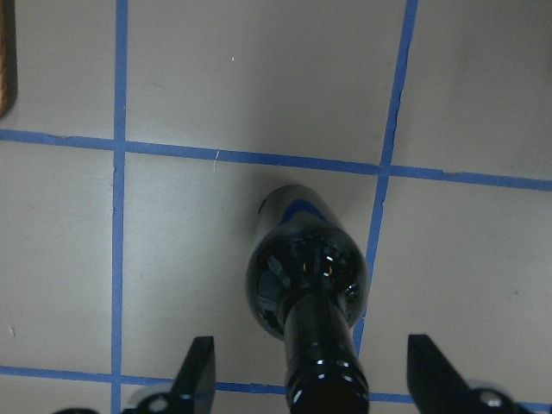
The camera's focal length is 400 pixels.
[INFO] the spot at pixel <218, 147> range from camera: 36.1cm
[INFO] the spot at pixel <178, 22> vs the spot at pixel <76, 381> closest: the spot at pixel <178, 22>
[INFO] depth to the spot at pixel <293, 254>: 20.8cm
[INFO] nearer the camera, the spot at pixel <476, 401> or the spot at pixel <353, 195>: the spot at pixel <476, 401>
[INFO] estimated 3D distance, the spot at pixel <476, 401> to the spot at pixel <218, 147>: 29.7cm
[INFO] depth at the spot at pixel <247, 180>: 36.8cm
